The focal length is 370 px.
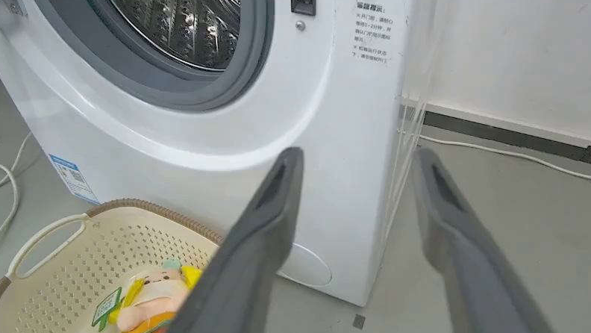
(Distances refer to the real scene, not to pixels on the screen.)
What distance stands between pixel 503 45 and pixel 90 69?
750 millimetres

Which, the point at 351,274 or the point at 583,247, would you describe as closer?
the point at 351,274

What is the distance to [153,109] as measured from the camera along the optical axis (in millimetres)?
513

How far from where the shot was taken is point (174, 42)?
59.2cm

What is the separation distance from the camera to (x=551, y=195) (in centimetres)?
73.0

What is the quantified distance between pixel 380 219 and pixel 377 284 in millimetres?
252

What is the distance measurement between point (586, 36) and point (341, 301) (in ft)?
2.246

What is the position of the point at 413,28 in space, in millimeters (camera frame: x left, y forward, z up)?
(-90, 266, 107)

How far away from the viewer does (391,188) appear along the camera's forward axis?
450 mm

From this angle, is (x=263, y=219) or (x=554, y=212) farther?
(x=554, y=212)

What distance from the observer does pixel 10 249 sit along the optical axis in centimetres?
74.9

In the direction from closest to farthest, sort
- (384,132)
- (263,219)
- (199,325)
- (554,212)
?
(199,325), (263,219), (384,132), (554,212)

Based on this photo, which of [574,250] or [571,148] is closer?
[574,250]

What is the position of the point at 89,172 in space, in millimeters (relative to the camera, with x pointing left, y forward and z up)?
(352, 679, -8)

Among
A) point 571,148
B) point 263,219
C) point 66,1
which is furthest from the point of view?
point 571,148

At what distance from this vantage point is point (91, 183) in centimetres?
70.6

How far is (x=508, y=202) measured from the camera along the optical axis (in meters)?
0.728

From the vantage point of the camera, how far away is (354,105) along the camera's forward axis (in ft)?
1.083

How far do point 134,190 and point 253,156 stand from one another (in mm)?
287

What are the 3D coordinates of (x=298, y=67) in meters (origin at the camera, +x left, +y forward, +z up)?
(-0.002, 0.355, 0.097)

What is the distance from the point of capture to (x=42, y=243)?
0.744 metres

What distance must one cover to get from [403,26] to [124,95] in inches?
15.91

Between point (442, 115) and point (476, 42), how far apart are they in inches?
7.99
